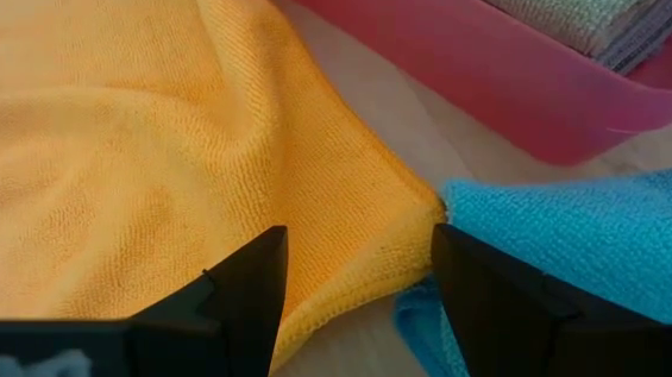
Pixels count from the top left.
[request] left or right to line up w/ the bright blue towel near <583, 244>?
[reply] Right, judging by the image.
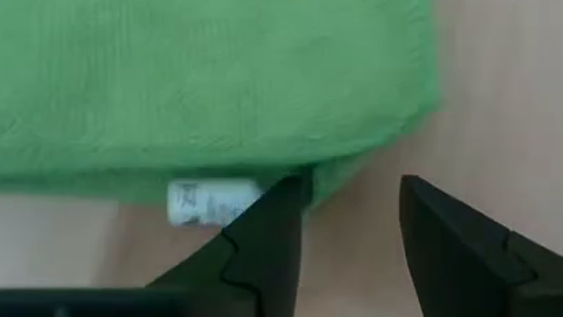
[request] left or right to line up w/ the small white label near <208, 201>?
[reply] Left, judging by the image.
